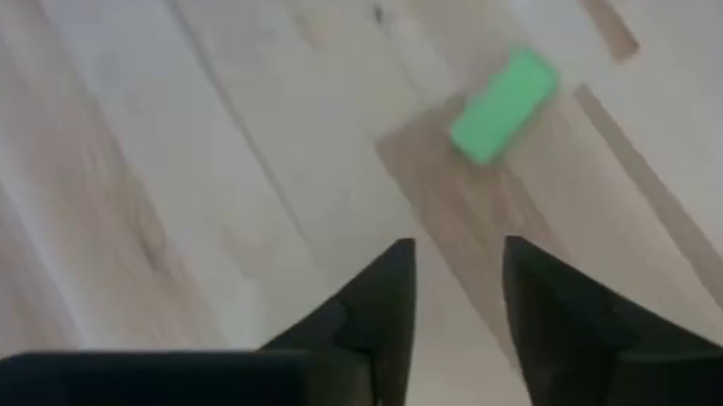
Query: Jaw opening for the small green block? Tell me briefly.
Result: Around 2 cm, I'd say.
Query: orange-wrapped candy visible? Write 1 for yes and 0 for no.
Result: 0
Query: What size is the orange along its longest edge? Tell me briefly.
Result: I don't see the orange anywhere in the frame.
